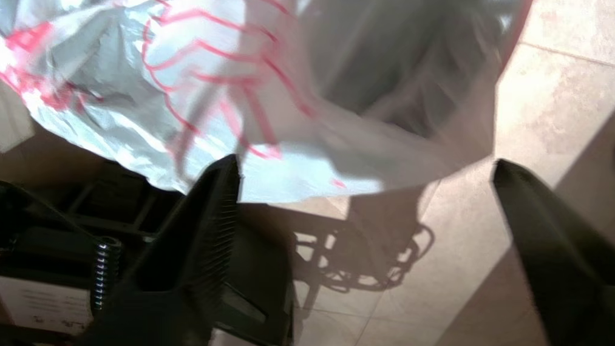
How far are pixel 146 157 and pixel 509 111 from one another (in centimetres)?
45.6

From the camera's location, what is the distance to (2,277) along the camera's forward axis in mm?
370

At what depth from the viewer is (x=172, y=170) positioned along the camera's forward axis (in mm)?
199

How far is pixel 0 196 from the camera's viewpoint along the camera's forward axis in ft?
1.278

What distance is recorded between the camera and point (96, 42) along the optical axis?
188 mm

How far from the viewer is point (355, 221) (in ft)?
2.111

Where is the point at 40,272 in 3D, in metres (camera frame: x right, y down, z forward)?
(-0.250, 0.093, 0.377)

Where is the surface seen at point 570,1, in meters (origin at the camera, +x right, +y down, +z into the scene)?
(0.284, -0.186, 0.398)

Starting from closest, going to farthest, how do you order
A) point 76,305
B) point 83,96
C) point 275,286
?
point 83,96 < point 76,305 < point 275,286

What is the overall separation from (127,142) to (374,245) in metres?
0.541

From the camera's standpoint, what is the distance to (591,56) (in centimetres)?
43.2

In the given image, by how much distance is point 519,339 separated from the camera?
82.9 centimetres

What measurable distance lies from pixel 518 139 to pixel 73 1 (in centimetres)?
51.6

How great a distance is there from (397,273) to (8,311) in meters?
0.567

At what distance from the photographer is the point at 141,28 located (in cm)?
22.9

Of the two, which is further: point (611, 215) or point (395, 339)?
point (395, 339)

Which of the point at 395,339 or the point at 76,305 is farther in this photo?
the point at 395,339

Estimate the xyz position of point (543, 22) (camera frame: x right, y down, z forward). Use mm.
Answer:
(264, -170, 415)

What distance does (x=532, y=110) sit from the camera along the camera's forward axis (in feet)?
1.585

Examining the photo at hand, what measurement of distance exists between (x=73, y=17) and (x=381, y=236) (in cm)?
56.0

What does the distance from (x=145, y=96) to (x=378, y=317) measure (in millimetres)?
745

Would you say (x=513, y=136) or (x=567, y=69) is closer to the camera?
(x=567, y=69)

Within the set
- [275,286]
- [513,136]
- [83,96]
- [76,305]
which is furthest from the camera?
[275,286]
